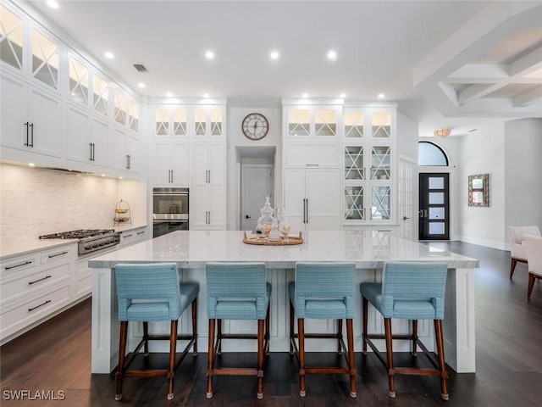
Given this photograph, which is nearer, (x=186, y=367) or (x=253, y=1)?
(x=186, y=367)

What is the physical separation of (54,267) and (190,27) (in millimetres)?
2973

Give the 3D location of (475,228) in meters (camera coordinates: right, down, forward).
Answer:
(6.01, 0.73, 7.64)

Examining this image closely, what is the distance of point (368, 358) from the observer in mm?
2150

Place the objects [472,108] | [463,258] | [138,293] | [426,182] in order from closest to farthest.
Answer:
[138,293] → [463,258] → [472,108] → [426,182]

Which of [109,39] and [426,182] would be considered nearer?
[109,39]

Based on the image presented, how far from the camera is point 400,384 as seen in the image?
1845 millimetres

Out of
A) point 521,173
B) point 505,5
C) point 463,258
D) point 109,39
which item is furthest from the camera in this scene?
point 521,173

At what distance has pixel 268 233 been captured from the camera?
2.65 m

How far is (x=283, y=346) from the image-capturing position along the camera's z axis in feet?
7.27

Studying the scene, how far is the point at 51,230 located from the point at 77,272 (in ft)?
2.33

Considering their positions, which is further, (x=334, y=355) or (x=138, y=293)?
(x=334, y=355)

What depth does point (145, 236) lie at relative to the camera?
15.7ft

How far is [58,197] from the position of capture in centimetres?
341

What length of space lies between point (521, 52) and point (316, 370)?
171 inches

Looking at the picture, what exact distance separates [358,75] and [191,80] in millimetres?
2613

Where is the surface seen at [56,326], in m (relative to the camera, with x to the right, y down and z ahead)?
(-2.20, 1.26, 2.66)

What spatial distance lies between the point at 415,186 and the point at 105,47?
21.4ft

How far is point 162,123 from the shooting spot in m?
4.92

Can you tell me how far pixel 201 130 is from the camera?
16.2ft

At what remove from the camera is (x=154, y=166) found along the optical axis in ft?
16.0

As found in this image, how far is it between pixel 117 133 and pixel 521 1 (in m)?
4.95

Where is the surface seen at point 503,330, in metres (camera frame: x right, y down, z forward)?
(2.34, 1.27, 2.62)
